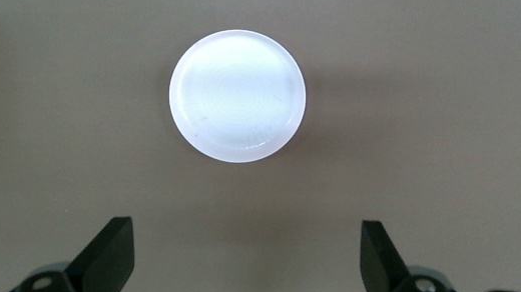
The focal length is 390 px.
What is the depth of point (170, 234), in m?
0.59
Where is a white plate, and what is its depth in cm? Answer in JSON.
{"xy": [236, 89], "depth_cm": 54.5}
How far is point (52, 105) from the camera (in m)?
0.55
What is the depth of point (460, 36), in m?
0.54
